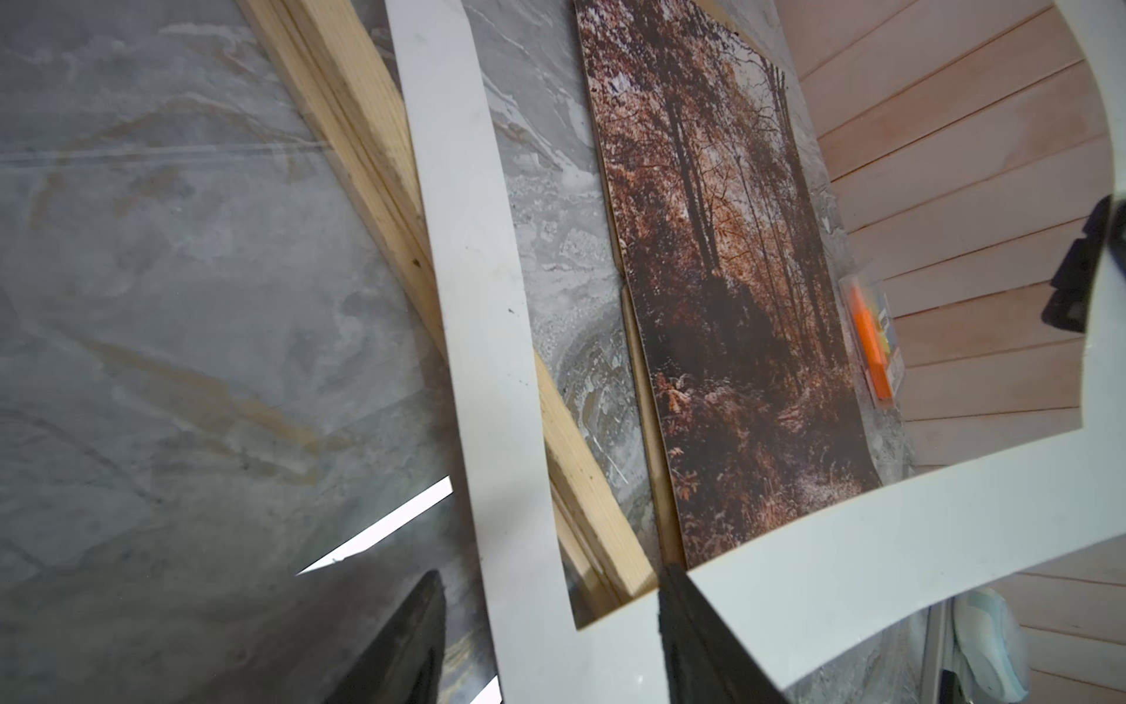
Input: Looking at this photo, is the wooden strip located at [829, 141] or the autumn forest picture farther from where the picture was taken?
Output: the wooden strip
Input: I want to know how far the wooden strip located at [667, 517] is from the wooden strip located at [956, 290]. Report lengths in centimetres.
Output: 55.0 cm
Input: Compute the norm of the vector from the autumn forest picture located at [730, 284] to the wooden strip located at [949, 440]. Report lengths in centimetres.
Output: 52.2 cm
